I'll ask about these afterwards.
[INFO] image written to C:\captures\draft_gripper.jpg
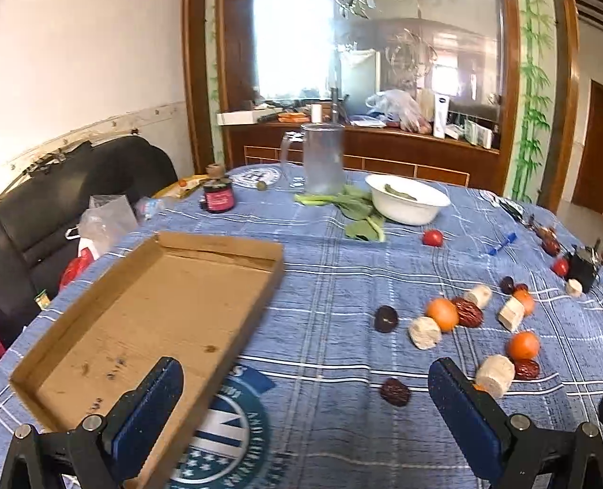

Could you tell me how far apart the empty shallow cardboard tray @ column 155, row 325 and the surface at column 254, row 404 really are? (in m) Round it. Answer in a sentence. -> The real-world distance between the empty shallow cardboard tray @ column 155, row 325 and the surface at column 254, row 404 is approximately 0.15 meters.
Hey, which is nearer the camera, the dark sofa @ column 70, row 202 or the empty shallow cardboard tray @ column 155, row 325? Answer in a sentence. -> Comparing the dark sofa @ column 70, row 202 and the empty shallow cardboard tray @ column 155, row 325, the smaller distance from the camera belongs to the empty shallow cardboard tray.
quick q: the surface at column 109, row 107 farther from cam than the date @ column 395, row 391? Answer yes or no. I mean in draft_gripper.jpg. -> yes
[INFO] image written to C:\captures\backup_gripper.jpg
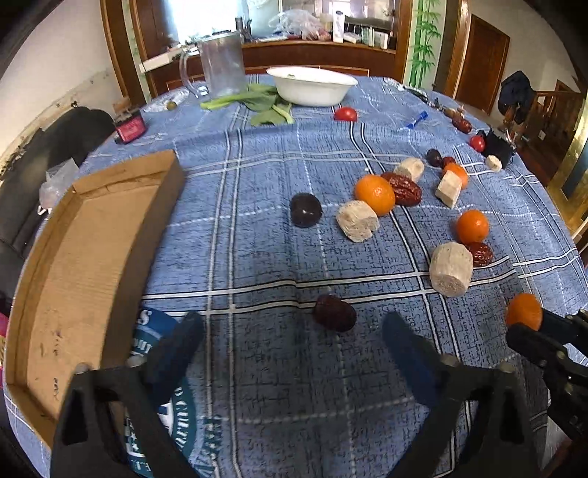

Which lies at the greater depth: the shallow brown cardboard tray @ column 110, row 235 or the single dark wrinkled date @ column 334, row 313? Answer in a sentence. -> From the camera's viewpoint, the farther of the shallow brown cardboard tray @ column 110, row 235 and the single dark wrinkled date @ column 334, row 313 is the shallow brown cardboard tray.
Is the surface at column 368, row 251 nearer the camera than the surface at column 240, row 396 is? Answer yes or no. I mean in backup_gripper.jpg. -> no
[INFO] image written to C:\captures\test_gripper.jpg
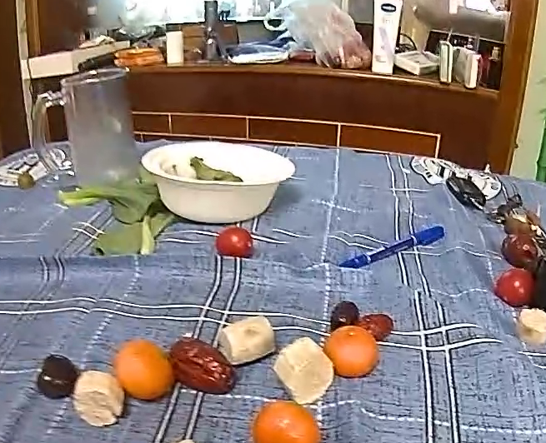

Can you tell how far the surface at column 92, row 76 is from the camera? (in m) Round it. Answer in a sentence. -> From the lens, the surface at column 92, row 76 is about 0.56 meters away.
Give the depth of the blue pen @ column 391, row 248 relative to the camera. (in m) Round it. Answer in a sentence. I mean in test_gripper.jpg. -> The distance from the camera to the blue pen @ column 391, row 248 is 0.45 meters.
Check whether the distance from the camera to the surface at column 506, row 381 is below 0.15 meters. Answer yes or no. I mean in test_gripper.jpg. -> no
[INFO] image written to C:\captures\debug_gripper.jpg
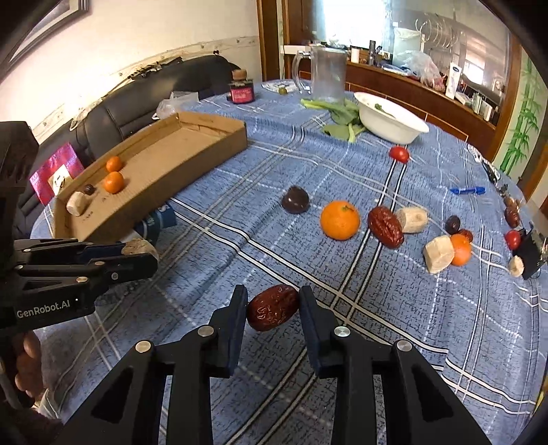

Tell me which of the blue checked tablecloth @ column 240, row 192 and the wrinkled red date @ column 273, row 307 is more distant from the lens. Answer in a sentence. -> Looking at the blue checked tablecloth @ column 240, row 192 and the wrinkled red date @ column 273, row 307, the one further back is the blue checked tablecloth.
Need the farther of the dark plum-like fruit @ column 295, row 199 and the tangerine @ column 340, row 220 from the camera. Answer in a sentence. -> Looking at the dark plum-like fruit @ column 295, row 199 and the tangerine @ column 340, row 220, the one further back is the dark plum-like fruit.
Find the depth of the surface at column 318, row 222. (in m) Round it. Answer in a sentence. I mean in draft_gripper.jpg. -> The surface at column 318, row 222 appears at a camera distance of 0.47 meters.
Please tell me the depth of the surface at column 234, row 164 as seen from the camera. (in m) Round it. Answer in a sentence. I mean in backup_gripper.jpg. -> The surface at column 234, row 164 is at a depth of 0.23 meters.
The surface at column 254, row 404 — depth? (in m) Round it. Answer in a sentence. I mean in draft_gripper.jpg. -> The surface at column 254, row 404 lies at roughly 0.20 meters from the camera.
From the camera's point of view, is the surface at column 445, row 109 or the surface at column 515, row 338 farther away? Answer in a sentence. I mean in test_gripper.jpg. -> Between the surface at column 515, row 338 and the surface at column 445, row 109, the object deeper in the scene is the surface at column 445, row 109.
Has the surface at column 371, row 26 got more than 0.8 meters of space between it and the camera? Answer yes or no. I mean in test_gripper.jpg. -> yes
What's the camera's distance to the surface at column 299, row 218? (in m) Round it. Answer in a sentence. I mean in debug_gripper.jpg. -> The distance between the lens and the surface at column 299, row 218 is 0.20 meters.
